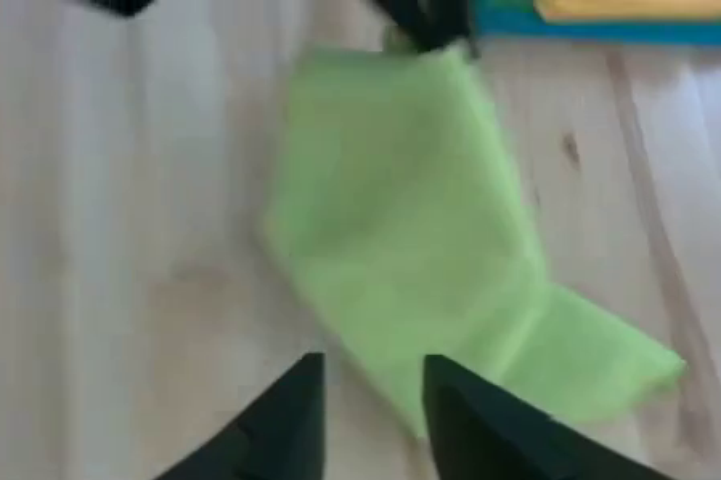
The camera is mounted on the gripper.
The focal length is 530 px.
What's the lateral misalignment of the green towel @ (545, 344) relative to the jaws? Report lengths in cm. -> 9.8 cm to the right
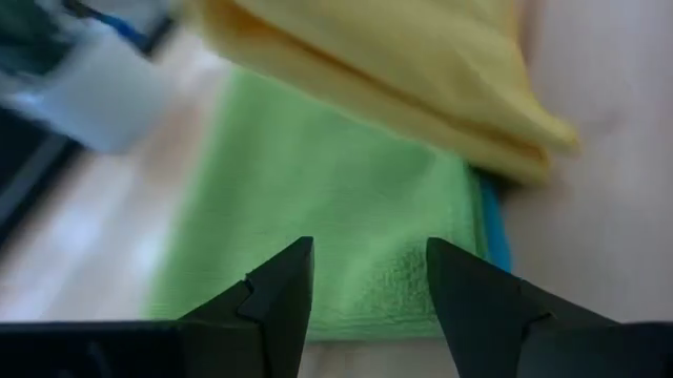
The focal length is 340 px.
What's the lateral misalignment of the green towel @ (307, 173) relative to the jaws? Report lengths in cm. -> 2.8 cm to the left
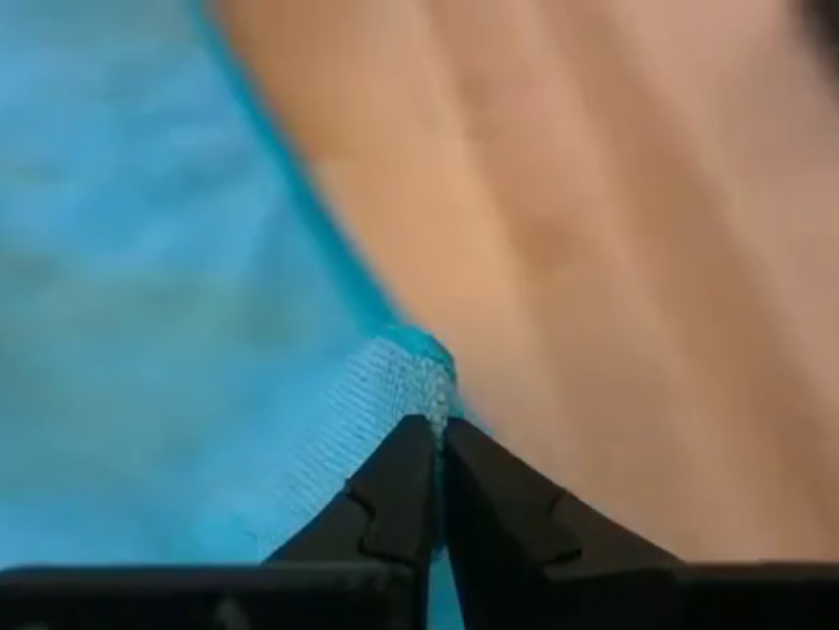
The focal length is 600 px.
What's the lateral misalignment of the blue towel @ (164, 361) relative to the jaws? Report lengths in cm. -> 8.0 cm to the left
